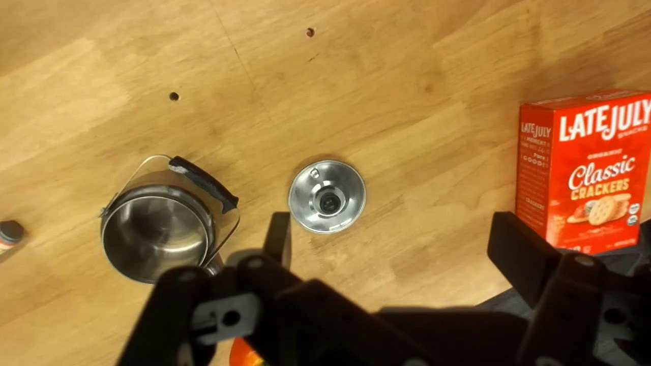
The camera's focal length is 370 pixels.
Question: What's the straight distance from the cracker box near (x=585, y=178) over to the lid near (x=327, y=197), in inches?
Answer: It's about 11.8 in.

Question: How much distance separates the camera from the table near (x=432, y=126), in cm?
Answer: It's about 45.6 cm away.

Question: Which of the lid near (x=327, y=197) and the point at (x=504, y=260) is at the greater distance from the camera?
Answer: The lid near (x=327, y=197) is the more distant one.

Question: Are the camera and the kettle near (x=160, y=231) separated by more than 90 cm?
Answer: No.

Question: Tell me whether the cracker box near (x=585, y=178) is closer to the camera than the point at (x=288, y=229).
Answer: No.

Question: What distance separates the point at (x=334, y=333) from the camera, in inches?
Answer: It's 3.1 in away.

